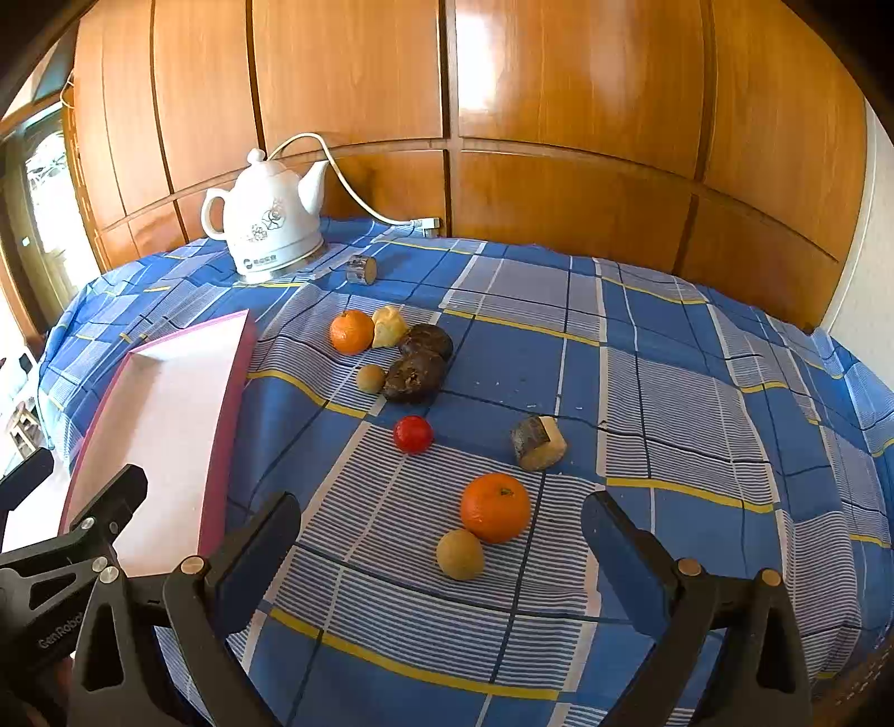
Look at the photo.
1. Please work out how wide the small red fruit at [412, 434] is. Measure in cm. Tell me briefly.
2.7 cm or so.
2. Which is closest to the camera between the small tan fruit at [460, 554] and the wooden wall panels? Tell me briefly.
The small tan fruit, it seems.
3. Next, the distance between the wooden wall panels at [559, 112] and the blue checked cloth at [671, 358]. Measure in cm. Tell me briefly.
Approximately 36.5 cm.
4. Any idea how far the small tan fruit at [460, 554] is from the small dark block at [361, 269] (cm)? Tell me briefly.
Approximately 32.8 cm.
